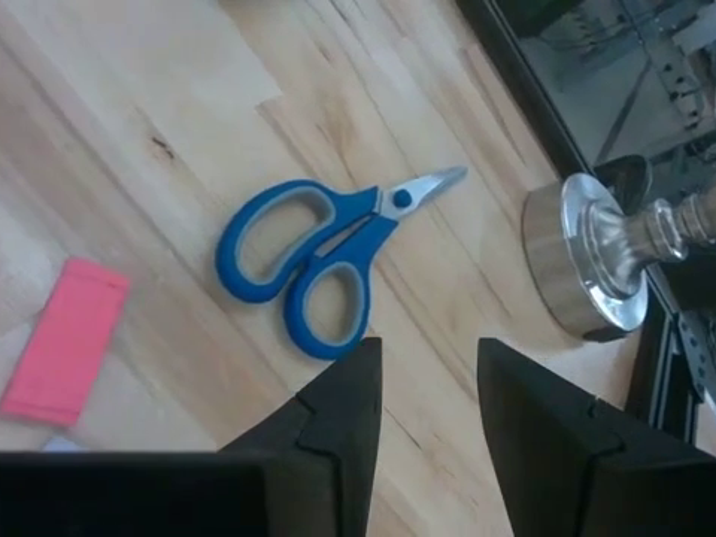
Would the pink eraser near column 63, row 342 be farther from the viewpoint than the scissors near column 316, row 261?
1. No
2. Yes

1

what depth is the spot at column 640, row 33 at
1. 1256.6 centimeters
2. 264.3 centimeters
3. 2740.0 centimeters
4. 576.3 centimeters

2

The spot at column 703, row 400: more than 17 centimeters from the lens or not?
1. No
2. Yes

2

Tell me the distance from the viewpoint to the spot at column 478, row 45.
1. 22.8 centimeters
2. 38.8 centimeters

2

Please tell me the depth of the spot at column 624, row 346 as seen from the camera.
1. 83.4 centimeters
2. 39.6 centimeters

2

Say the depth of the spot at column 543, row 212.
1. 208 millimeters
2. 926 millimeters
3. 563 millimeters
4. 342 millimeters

4

